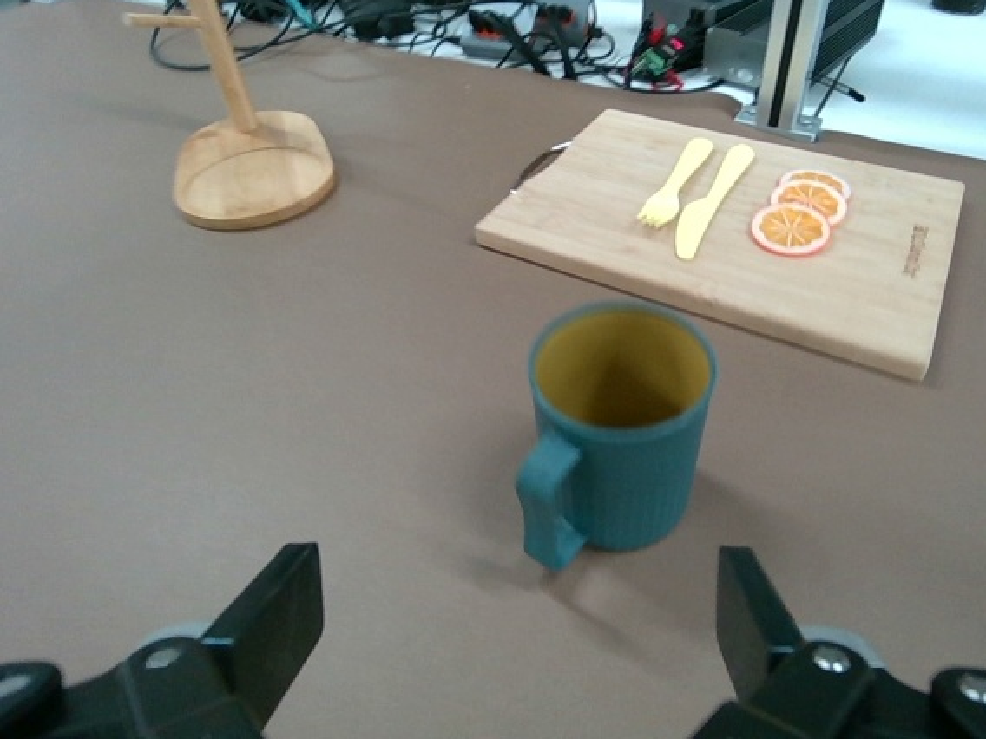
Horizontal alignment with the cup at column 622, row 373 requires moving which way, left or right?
For the cup at column 622, row 373, it's right.

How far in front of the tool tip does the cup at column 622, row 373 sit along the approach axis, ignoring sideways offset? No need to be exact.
It's 0.17 m.

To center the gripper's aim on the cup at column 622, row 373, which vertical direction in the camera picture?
Go up.

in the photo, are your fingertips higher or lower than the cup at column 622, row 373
The fingertips are lower in the photo.

